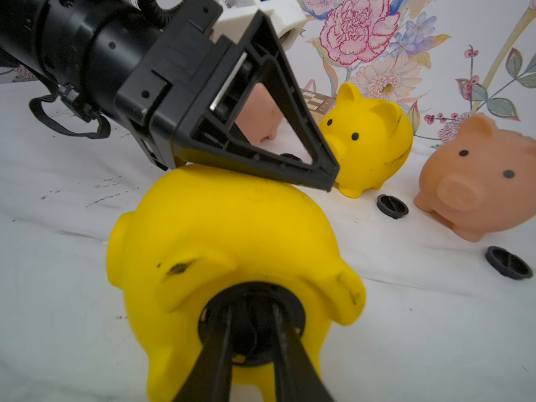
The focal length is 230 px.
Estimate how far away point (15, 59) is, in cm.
13.4
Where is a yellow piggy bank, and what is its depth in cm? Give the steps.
Pixel: (366, 127)
Edges: (321, 122), (401, 166)
Size in the image = sqrt((401 - 321)**2 + (166 - 122)**2) = 91 px
Actual size ~ 10.1 cm
Distance from the camera = focal length * actual size / size in the image = 230 * 10.1 / 91 = 25.5 cm
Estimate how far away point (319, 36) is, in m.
0.549
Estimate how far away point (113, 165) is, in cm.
26.1
